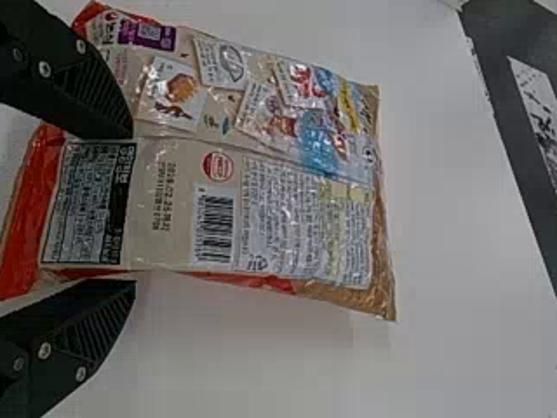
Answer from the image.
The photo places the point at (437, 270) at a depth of 30.9 centimetres.
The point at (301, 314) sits 23.8 centimetres from the camera.
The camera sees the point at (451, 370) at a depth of 27.7 centimetres.
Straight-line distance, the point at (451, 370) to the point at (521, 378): 7.6 centimetres.
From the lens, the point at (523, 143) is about 206.0 centimetres away.
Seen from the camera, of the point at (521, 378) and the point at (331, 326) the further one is the point at (521, 378).
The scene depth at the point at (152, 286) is 20.4 centimetres.
